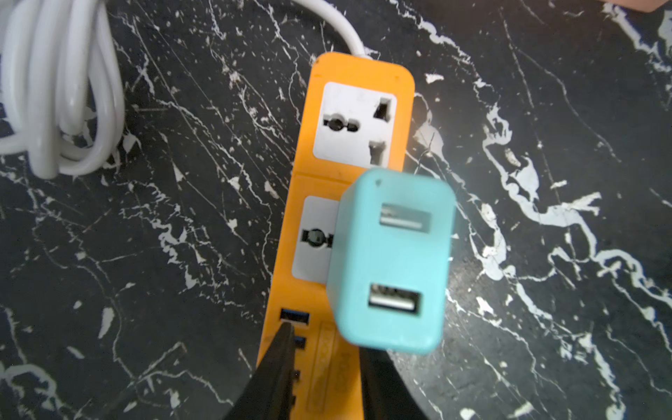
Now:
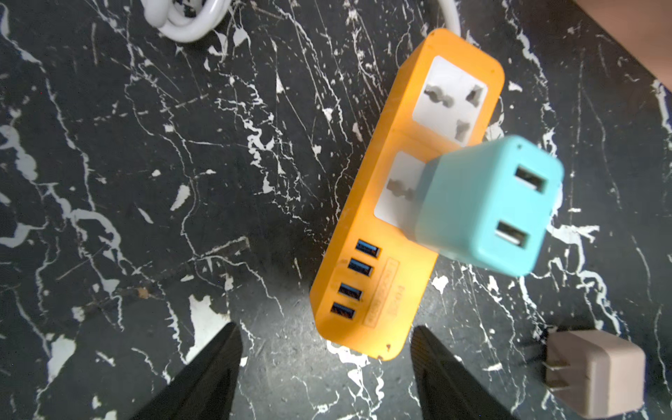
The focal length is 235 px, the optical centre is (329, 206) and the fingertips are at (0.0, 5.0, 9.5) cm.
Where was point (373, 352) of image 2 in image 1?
out of view
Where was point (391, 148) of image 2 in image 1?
[297, 196]
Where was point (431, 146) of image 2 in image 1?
[342, 179]
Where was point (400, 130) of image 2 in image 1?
[303, 173]
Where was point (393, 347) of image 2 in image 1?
out of view
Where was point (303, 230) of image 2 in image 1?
[240, 314]
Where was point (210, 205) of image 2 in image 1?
[137, 320]
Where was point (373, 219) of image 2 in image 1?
[293, 282]
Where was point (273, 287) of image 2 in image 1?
[223, 388]
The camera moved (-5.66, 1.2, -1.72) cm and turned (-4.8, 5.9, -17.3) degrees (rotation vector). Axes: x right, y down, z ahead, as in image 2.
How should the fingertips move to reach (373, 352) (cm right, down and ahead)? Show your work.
In image 1: out of view, so can't triangulate
Depth: about 11.6 cm
Right of the camera: about 2.2 cm
Down from the camera: about 6.8 cm
Offset = (right, down, depth) - fingertips = (2.2, 6.8, 11.6) - (0.0, 5.0, 9.5) = (2.2, 1.8, 2.1) cm
Between the fingers? no
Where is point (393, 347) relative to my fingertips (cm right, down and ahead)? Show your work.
In image 1: out of view, so can't triangulate
Depth: about 11.7 cm
Right of the camera: about 3.2 cm
Down from the camera: about 6.6 cm
Offset = (right, down, depth) - fingertips = (3.2, 6.6, 11.7) - (0.0, 5.0, 9.5) = (3.2, 1.6, 2.2) cm
Between the fingers? no
